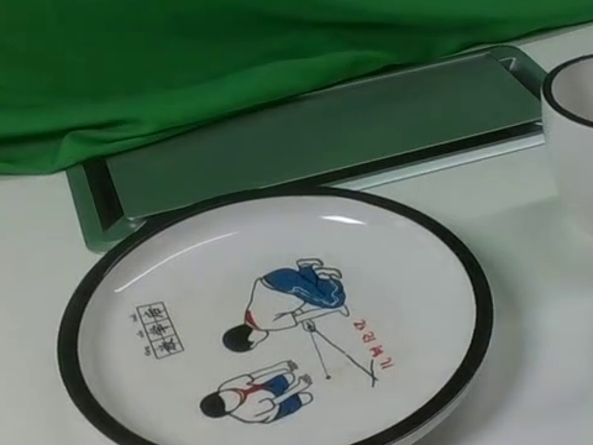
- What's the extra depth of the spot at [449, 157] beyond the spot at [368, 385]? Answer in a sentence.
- The spot at [449, 157] is 5.9 inches farther back.
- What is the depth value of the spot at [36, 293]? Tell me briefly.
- Somewhere near 22.1 inches.
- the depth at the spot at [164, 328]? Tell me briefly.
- 20.4 inches.
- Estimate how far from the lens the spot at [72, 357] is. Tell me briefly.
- Roughly 19.1 inches from the viewpoint.
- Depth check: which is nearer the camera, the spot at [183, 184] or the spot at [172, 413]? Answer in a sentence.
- The nearer one is the spot at [172, 413].
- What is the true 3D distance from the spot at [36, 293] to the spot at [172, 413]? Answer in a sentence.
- It comes to 4.8 inches.
